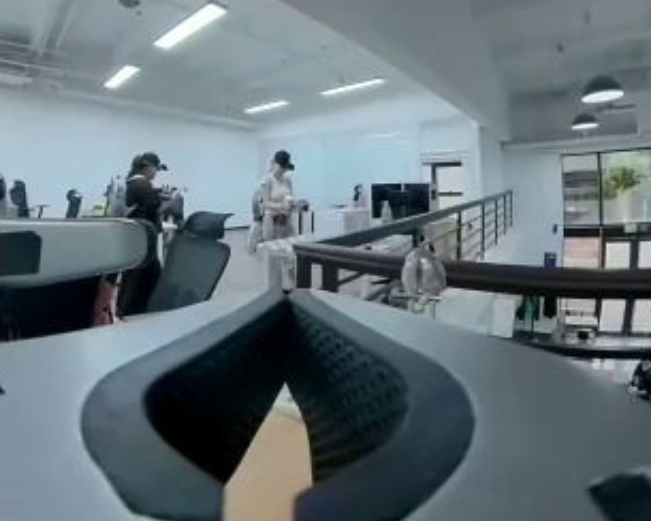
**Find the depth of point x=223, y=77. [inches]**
In this image, the depth of point x=223, y=77 is roughly 244.9 inches.

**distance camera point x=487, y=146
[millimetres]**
The distance from the camera to point x=487, y=146 is 5734 millimetres.

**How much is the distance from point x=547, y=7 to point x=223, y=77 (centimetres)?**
The distance from point x=547, y=7 to point x=223, y=77 is 652.6 centimetres.

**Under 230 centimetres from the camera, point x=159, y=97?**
No.

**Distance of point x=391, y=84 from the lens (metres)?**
Point x=391, y=84 has a depth from the camera of 5.745 metres.

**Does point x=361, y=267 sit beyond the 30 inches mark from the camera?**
Yes.

